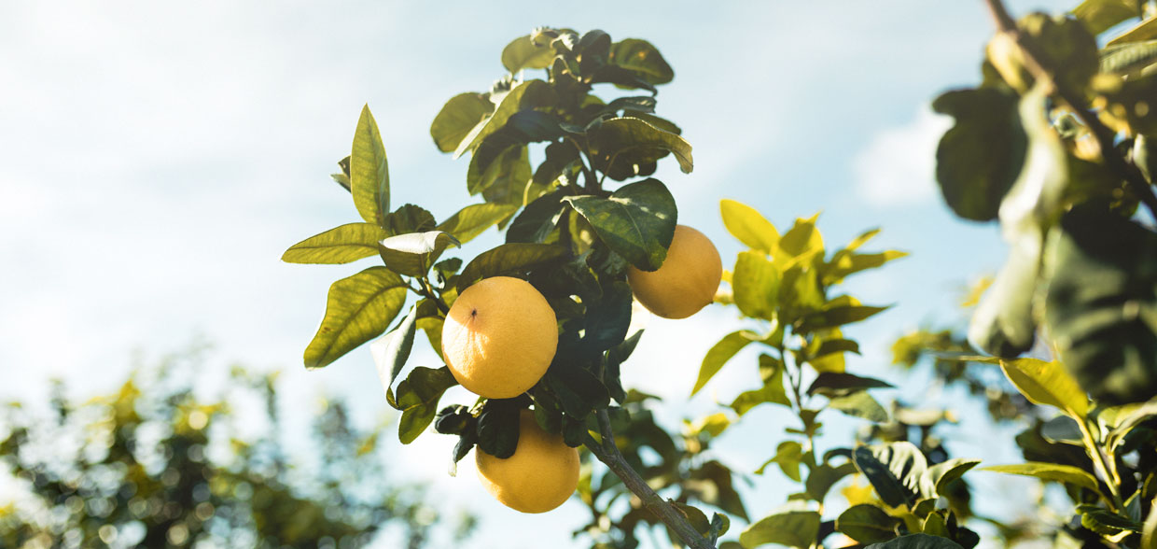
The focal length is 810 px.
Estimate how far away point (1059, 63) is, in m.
0.455
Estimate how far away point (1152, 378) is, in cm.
41.6
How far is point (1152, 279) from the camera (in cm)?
42.6
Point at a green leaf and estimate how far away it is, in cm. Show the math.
Location: (979, 150)
Opposite edges: (973, 219), (984, 88)
Size in pixels = √((984 − 973)² + (219 − 88)²) = 131 px
Actual size ≈ 7.5 cm
Distance from the camera = focal length × actual size / size in pixels = 810 × 7.5 / 131 = 46.4 cm
